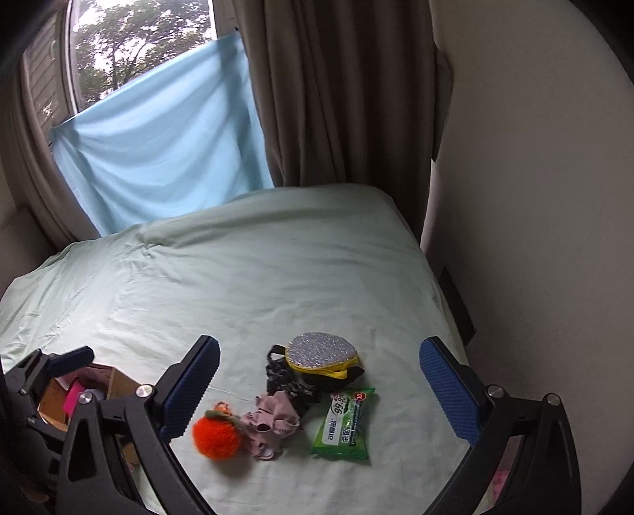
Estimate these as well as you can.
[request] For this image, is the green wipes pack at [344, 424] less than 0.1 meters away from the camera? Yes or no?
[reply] No.
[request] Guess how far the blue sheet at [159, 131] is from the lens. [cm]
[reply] 71.3 centimeters.
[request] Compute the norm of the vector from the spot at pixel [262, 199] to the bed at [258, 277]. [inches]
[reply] 10.3 inches.
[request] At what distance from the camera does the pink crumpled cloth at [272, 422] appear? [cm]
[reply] 26.3 centimeters.
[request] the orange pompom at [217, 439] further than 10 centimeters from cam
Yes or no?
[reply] Yes.
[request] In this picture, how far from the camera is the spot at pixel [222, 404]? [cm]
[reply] 33.1 centimeters.
